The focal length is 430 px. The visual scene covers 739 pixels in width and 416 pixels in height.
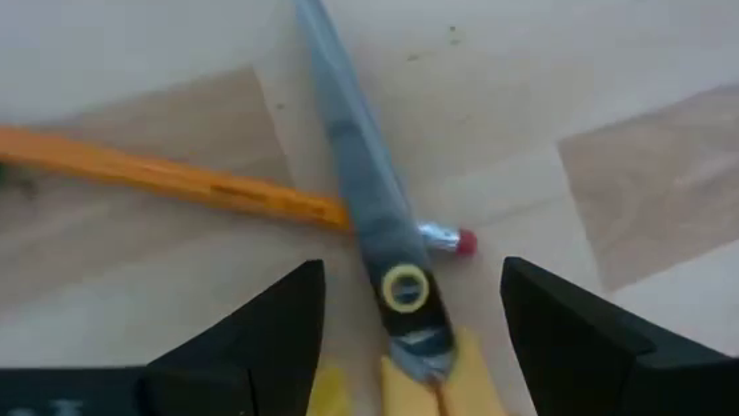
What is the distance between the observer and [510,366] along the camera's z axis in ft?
0.398

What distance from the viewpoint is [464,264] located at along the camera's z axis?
11.8cm

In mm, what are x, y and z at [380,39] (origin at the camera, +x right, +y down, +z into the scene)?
(3, -44, 112)

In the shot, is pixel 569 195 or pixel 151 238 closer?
pixel 151 238

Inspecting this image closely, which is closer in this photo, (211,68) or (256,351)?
(256,351)

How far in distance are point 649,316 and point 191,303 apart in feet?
0.429

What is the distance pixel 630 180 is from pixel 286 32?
0.107 m

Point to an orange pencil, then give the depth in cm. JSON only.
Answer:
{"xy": [133, 170], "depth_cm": 9.6}

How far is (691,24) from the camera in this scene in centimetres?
13.4

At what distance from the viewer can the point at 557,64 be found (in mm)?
124

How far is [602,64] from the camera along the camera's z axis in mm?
127

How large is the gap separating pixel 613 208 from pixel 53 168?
0.147 metres

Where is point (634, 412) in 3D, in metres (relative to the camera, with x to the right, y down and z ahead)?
(0.038, 0.029, 0.063)

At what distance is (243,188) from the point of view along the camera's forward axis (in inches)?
3.95

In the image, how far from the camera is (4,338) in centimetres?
9.3

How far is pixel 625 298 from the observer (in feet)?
0.424

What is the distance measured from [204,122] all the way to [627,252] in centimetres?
12.4

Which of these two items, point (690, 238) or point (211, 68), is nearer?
point (211, 68)

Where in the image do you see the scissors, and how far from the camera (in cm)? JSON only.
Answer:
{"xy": [381, 250], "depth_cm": 10.2}
